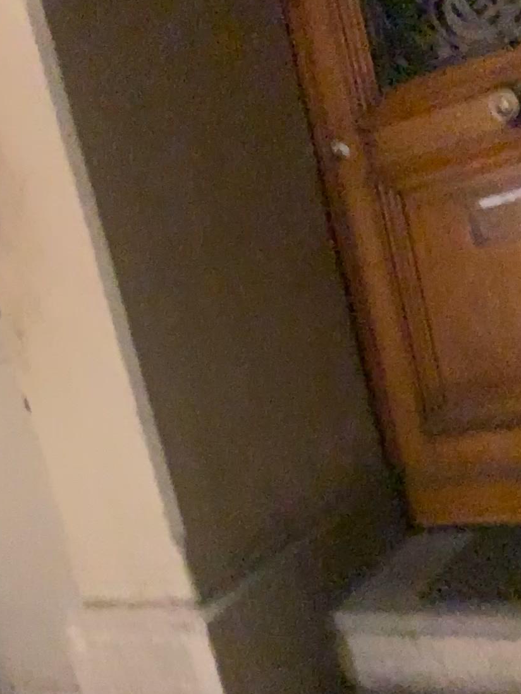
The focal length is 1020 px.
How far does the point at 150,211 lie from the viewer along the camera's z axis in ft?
5.97

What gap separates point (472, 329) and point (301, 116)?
2.00 feet

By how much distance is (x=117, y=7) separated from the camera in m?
1.82

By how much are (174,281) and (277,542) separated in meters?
0.56

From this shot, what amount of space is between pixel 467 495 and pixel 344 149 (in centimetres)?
83

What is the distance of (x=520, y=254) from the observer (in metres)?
2.15

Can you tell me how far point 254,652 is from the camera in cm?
183

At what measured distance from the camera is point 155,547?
5.86ft

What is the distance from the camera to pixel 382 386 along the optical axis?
2.38 metres

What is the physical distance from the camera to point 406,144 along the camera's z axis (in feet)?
7.38

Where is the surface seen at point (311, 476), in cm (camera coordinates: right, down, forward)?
(11, 27, 214)

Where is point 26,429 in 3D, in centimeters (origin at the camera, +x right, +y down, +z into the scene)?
(-48, 17, 207)

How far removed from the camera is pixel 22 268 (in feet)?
5.94

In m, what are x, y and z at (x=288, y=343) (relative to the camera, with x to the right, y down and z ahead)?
(0.06, -0.01, 2.14)

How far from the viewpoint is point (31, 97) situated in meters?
1.71
